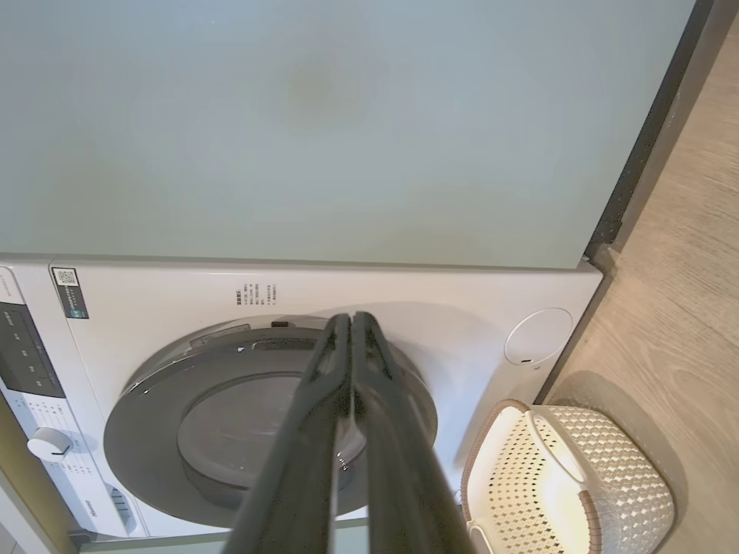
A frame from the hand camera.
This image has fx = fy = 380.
### Does the spot at pixel column 566, row 403 appear closer to the camera than the spot at pixel column 633, row 88 in this picture? (yes/no)
no

### Does the spot at pixel column 651, row 365 appear closer to the camera than the spot at pixel column 620, row 51 in this picture? (yes/no)
no

### Does the spot at pixel column 543, row 514 appear closer to the camera than the spot at pixel column 690, row 392 in this picture? (yes/no)
no

### Calculate the distance from the spot at pixel column 566, row 403 to the spot at pixel column 651, row 365. I need it in centimeters.
About 16.6 cm.

